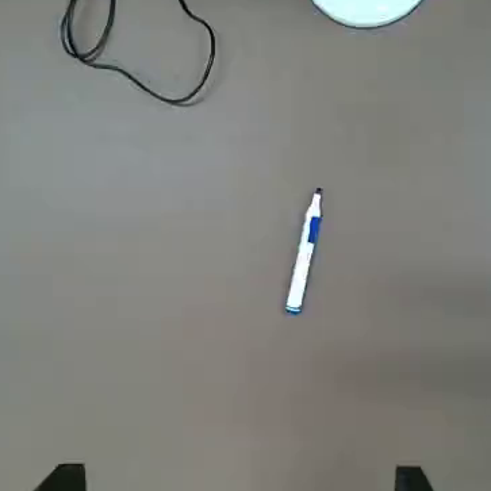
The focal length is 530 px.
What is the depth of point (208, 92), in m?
0.55
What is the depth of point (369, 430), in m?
0.59
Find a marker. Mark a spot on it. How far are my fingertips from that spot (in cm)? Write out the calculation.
Where the fingertips would meet: at (243, 474), depth ≈ 15.6 cm
Marker: at (302, 252), depth ≈ 56.0 cm
Ahead = object depth - fingertip depth = 56.0 - 15.6 = 40.4 cm
Right of the fingertips ≈ 4.1 cm
Down from the fingertips ≈ -10.5 cm
Distance = √(ahead² + right² + down²) = √(40.4² + 4.1² + (-10.5)²) = 41.9 cm
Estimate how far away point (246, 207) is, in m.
0.56
